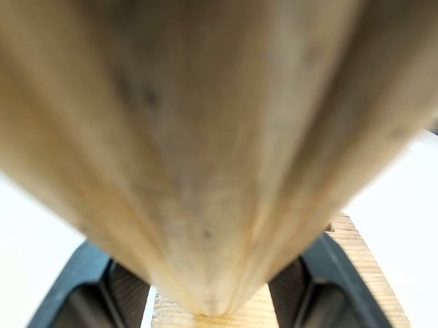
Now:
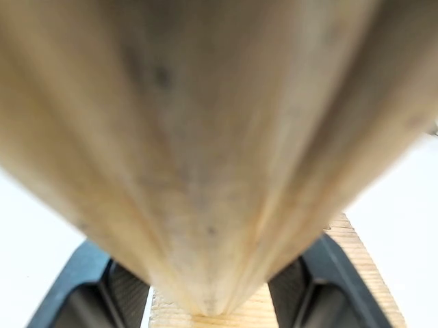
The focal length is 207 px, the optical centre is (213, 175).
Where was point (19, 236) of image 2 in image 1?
[58, 235]
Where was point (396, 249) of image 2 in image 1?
[424, 265]
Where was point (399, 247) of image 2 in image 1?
[427, 263]
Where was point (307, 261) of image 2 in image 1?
on the gripper
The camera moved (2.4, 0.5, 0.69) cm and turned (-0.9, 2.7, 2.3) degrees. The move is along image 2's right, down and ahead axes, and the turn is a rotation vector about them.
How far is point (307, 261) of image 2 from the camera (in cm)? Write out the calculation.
Match in image 1: it moves with the camera, so can't triangulate
Depth by eye: about 5.7 cm
